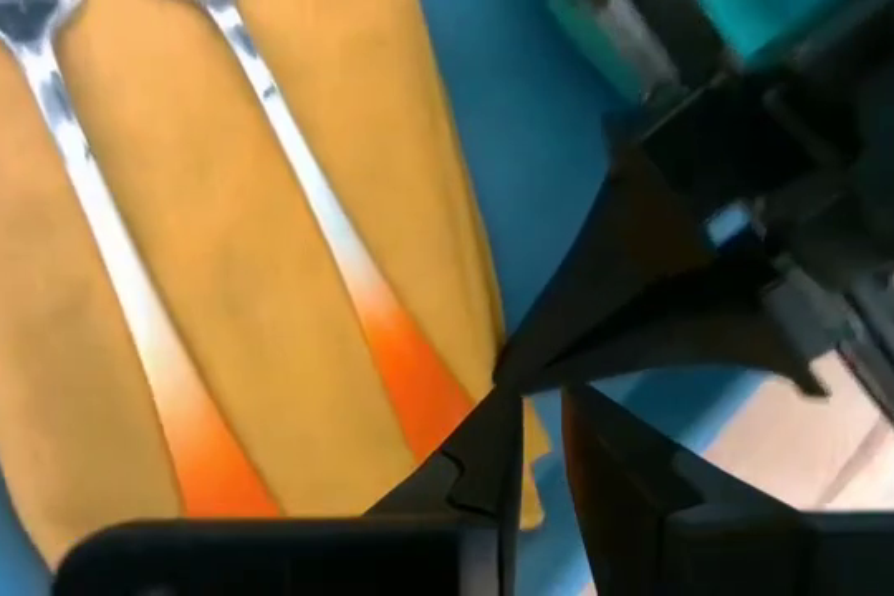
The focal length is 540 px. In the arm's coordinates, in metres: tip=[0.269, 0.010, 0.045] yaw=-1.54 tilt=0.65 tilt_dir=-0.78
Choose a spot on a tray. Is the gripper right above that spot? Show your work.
Tray: pixel (525, 149)
Going straight down, the gripper lands at: (447, 383)
Offset right in the picture ~ 0.025 m
Offset up in the picture ~ 0.070 m
Picture right, in the arm's axes = (cos(yaw), sin(yaw)) = (cos(-1.54), sin(-1.54)) = (0.031, -1.000)
Picture up, in the arm's axes = (-sin(yaw), cos(yaw)) = (1.000, 0.031)
Move = offset right * picture right + offset up * picture up = 0.025 * (0.031, -1.000) + 0.070 * (1.000, 0.031) = (0.071, -0.023) m
Goal = tip + move = (0.269, 0.010) + (0.071, -0.023) = (0.340, -0.013) m
Length of the move = sqrt(0.071**2 + (-0.023)**2) = 0.075 m
Lined up (within 0.02 m)? 0.075 >= 0.02, so no
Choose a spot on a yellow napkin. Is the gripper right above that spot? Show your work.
Yellow napkin: pixel (149, 249)
Going straight down, the gripper lands at: (447, 383)
Offset right in the picture ~ -0.072 m
Offset up in the picture ~ 0.032 m
Picture right, in the arm's axes = (cos(yaw), sin(yaw)) = (cos(-1.54), sin(-1.54)) = (0.031, -1.000)
Picture up, in the arm's axes = (-sin(yaw), cos(yaw)) = (1.000, 0.031)
Move = offset right * picture right + offset up * picture up = -0.072 * (0.031, -1.000) + 0.032 * (1.000, 0.031) = (0.030, 0.073) m
Goal = tip + move = (0.269, 0.010) + (0.030, 0.073) = (0.299, 0.083) m
Length of the move = sqrt(0.030**2 + 0.073**2) = 0.079 m
Lined up (within 0.02 m)? 0.079 >= 0.02, so no
